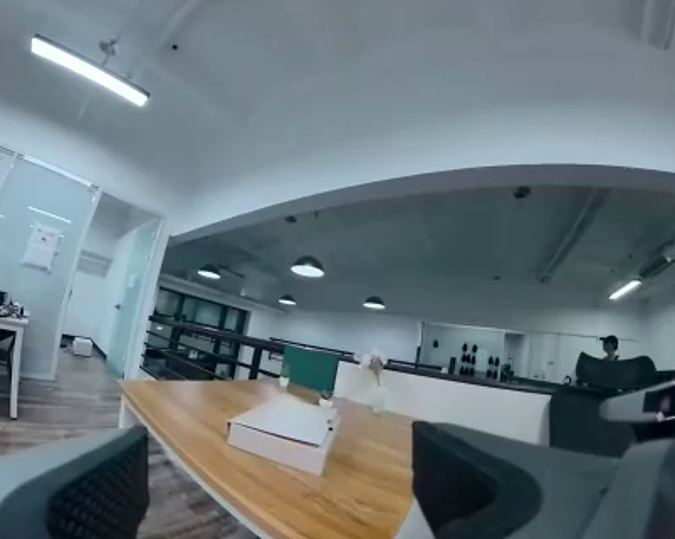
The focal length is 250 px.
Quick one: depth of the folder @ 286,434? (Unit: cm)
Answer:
48.5 cm
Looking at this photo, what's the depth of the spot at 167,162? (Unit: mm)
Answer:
2944 mm
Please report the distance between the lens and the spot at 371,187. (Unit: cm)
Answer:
178.7 cm
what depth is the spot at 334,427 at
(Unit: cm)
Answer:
63.8 cm
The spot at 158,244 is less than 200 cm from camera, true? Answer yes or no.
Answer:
no
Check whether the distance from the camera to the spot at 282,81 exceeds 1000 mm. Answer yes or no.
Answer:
yes
